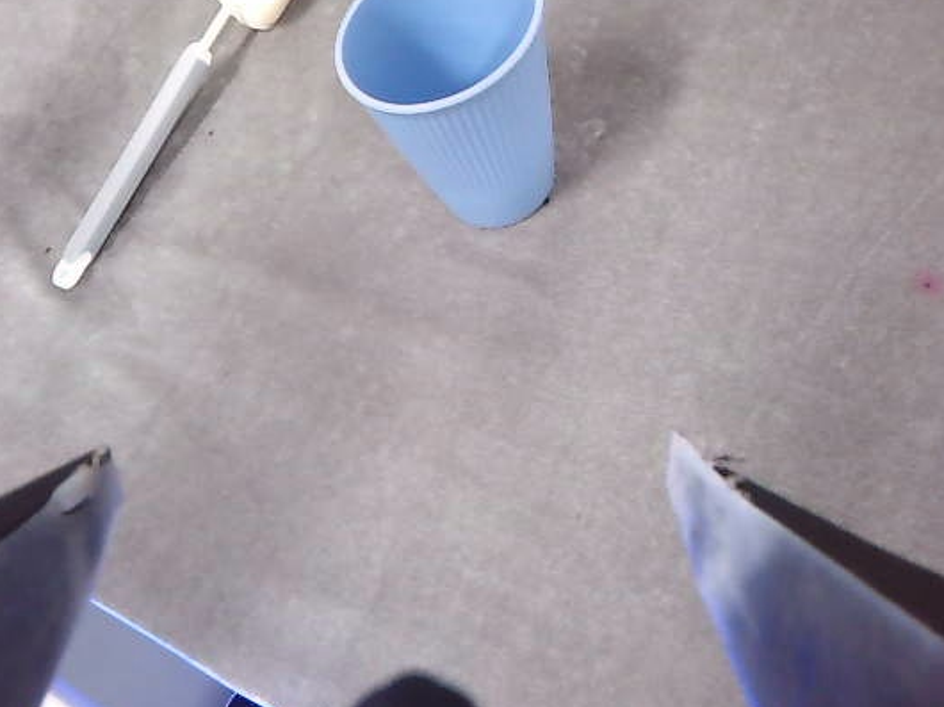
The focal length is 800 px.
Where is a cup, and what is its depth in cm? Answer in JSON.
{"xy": [442, 45], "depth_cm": 36.3}
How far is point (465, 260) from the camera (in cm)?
38.8
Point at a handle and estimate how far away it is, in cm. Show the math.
Position in the image: (184, 81)
Edge pixels: (57, 283), (204, 47)
Size in pixels = sqrt((204 - 57)**2 + (283 - 47)**2) = 278 px
Real size ~ 16.8 cm
Distance = focal length * real size / size in pixels = 800 * 16.8 / 278 = 48.3 cm
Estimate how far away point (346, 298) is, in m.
0.402
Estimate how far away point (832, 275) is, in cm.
32.7
